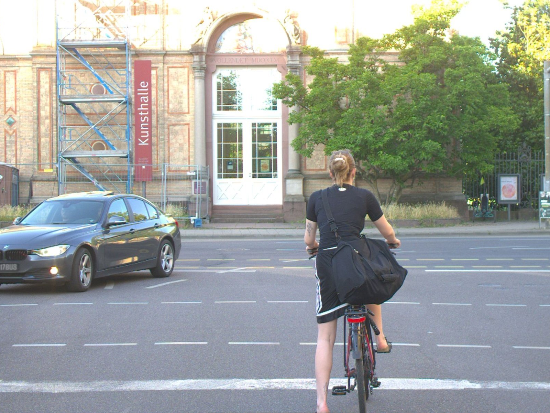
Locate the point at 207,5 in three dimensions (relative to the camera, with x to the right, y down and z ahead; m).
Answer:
(-2.58, -7.58, 44.72)

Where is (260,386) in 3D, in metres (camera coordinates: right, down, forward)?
(-0.11, 1.37, 9.06)

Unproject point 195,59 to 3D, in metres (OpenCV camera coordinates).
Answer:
(-3.00, -5.54, 44.71)

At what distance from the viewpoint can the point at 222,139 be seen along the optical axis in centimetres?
4493

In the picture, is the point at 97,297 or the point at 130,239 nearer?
the point at 97,297

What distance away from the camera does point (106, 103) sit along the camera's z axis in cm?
4472

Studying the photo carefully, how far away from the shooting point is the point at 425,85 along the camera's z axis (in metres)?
39.6

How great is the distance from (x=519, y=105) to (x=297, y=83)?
370 inches

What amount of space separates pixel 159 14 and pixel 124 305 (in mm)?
30650

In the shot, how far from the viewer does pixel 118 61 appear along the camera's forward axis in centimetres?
4470

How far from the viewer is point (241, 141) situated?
45.1 m

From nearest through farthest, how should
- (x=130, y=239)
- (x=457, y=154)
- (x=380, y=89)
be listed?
(x=130, y=239) < (x=380, y=89) < (x=457, y=154)

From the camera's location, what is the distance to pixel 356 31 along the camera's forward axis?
44689mm

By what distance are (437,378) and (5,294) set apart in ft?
30.9

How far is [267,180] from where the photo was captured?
148ft

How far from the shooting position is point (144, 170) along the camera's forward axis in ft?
146

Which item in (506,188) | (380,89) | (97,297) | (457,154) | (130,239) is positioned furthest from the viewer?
(506,188)

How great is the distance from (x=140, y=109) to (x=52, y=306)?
28.1 metres

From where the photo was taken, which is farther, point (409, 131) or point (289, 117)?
point (289, 117)

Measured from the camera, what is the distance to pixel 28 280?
56.2 ft

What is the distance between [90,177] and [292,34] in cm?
934

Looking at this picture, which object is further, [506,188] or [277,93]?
[506,188]

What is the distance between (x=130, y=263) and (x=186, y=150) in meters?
26.5
